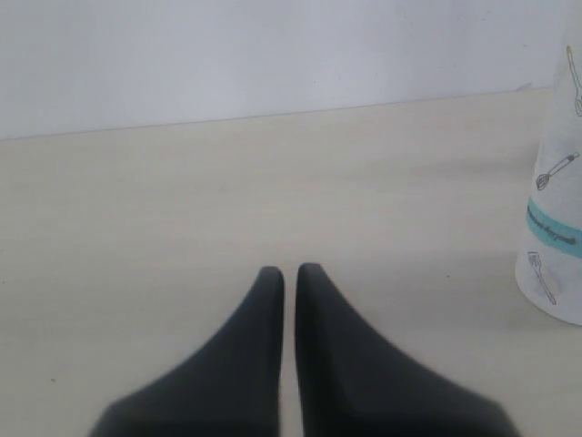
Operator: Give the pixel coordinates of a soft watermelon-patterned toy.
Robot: I can't tell, because I don't see any soft watermelon-patterned toy.
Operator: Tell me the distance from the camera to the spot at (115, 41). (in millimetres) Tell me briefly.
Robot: The spot at (115, 41) sits about 592 mm away.
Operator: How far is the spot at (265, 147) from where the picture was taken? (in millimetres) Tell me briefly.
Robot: About 579 mm from the camera.
